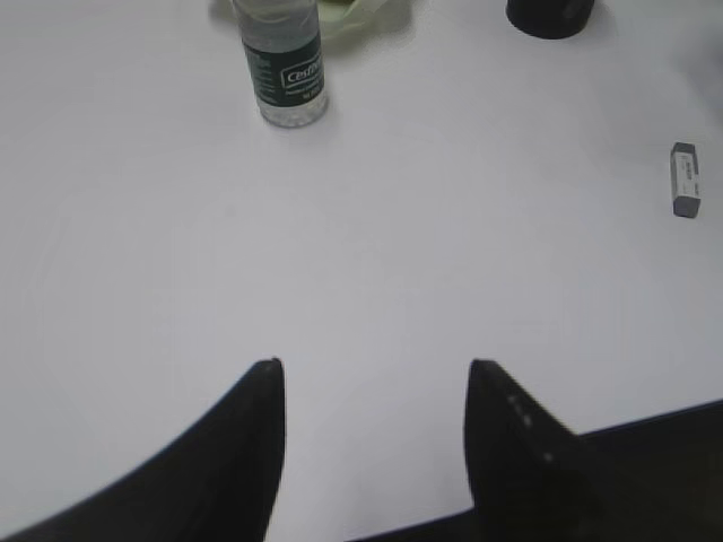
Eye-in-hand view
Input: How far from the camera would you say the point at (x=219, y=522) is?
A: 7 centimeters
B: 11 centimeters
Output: A
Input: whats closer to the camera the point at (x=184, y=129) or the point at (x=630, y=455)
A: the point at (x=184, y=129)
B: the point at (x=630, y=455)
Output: B
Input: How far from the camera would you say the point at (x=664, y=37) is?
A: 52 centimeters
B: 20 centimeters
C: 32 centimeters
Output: A
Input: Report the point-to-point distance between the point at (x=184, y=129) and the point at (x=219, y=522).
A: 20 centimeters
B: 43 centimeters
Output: B
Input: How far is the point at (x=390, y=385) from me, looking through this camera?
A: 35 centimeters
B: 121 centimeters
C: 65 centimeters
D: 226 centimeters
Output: A
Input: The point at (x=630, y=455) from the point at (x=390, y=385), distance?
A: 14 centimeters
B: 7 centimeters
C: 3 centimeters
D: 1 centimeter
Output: A
